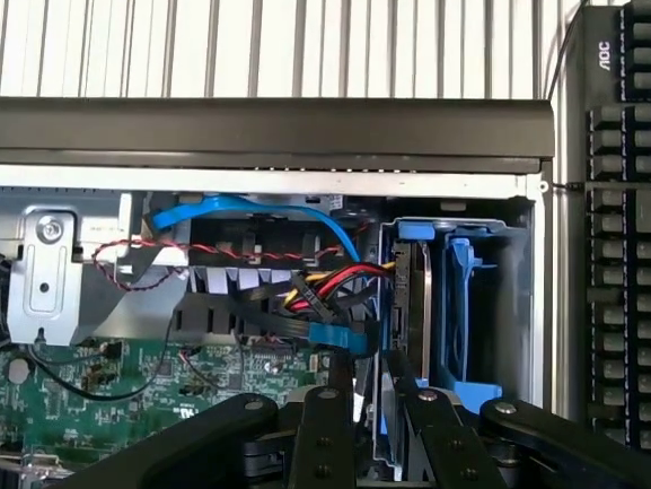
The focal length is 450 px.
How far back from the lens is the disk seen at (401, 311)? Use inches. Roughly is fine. 8 in
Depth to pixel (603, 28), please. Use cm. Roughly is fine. 34 cm
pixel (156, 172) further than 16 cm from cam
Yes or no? yes
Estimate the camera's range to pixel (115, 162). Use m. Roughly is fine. 0.21 m
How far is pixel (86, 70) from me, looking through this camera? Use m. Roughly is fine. 0.41 m
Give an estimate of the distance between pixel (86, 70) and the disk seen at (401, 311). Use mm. 376 mm
